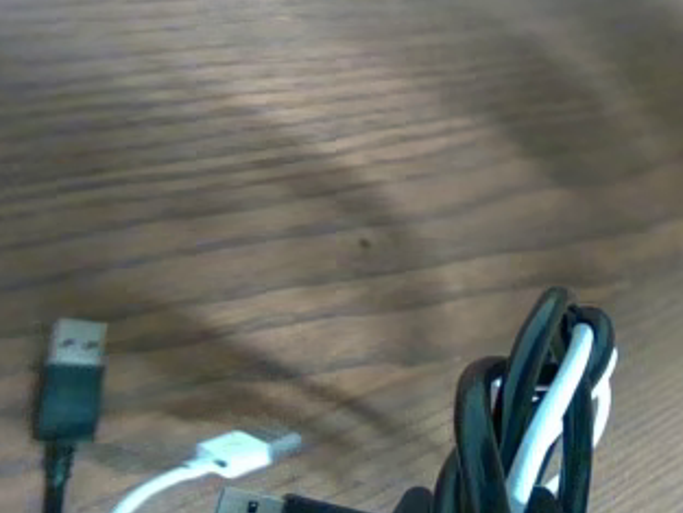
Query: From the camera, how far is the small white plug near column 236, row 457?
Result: roughly 22.2 centimeters
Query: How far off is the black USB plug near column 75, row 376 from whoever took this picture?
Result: roughly 21.5 centimeters
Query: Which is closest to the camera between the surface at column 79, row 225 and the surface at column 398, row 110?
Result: the surface at column 79, row 225
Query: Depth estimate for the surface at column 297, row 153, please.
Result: roughly 26.1 centimeters
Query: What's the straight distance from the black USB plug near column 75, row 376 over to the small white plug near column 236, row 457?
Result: roughly 5.1 centimeters
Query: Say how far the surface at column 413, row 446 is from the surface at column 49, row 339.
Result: roughly 11.5 centimeters
